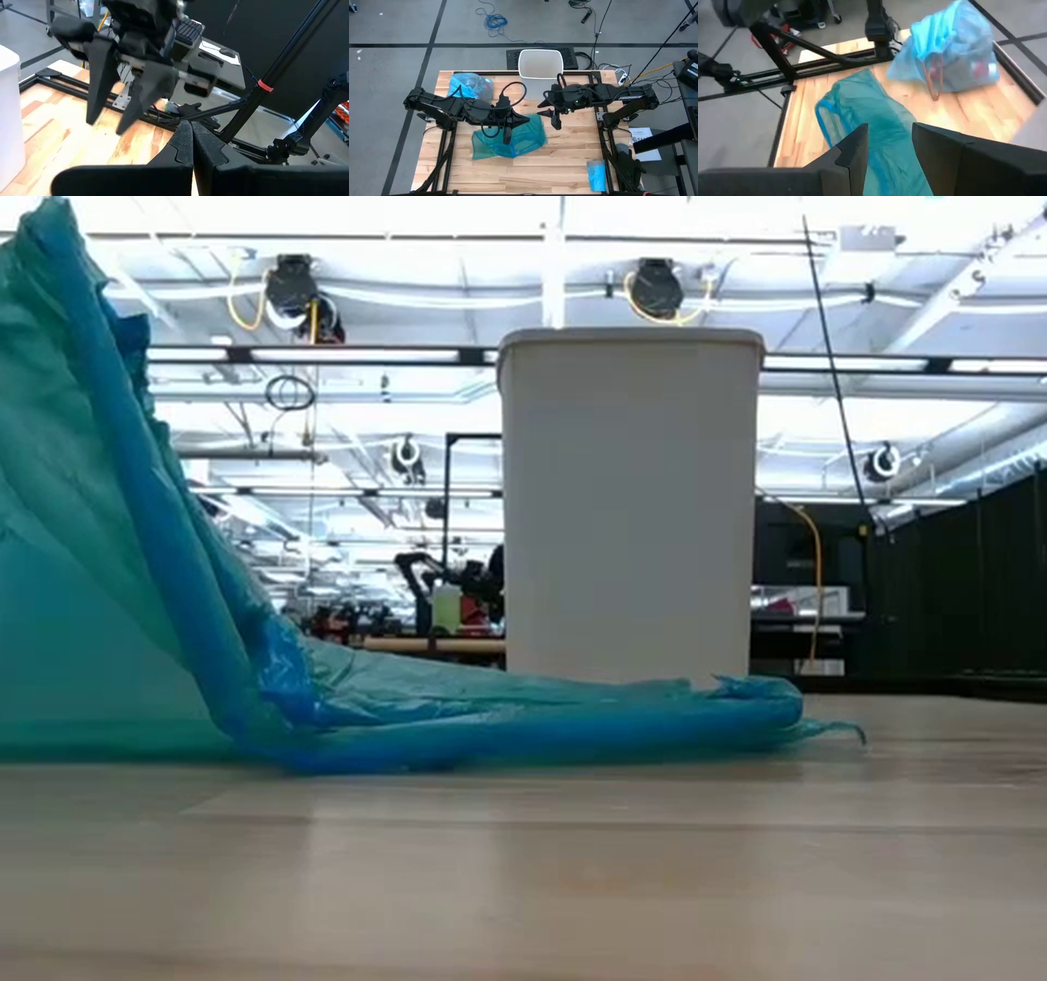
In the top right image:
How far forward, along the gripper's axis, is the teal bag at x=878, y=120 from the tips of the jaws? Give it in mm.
That'd be 285 millimeters.
